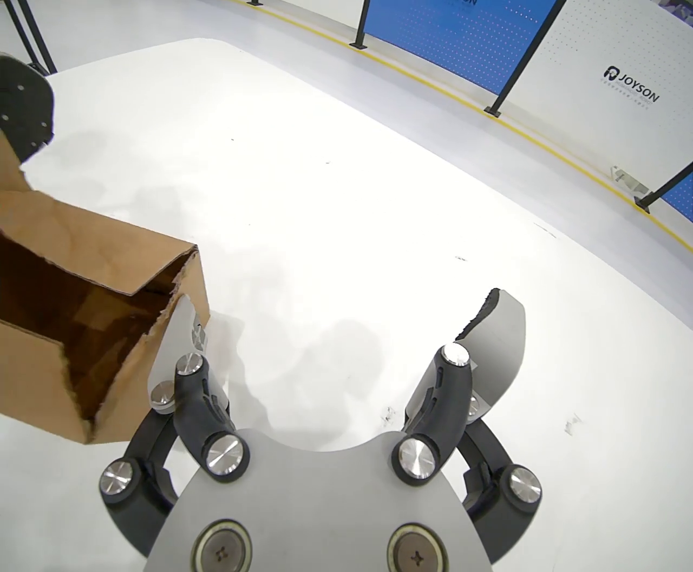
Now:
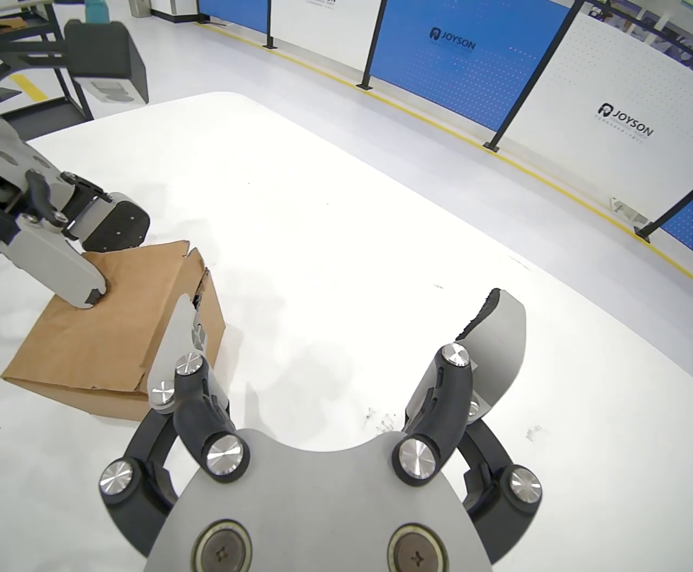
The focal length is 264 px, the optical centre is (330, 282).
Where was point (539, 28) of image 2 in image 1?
out of view
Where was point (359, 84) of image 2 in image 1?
[353, 43]
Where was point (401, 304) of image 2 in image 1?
[416, 277]
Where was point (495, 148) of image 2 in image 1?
[496, 113]
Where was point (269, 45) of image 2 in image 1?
[254, 2]
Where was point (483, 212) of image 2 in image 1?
[484, 181]
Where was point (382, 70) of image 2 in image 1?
[376, 27]
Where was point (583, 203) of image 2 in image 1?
[585, 172]
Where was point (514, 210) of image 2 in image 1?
[515, 179]
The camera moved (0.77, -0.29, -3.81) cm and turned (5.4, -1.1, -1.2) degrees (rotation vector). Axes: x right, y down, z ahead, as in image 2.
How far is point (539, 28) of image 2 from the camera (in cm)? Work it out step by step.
In image 1: out of view, so can't triangulate
Depth ≈ 152.3 cm
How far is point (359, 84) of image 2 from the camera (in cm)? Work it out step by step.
In image 1: (353, 43)
Lens distortion: too large to triangulate
Depth ≈ 257.3 cm
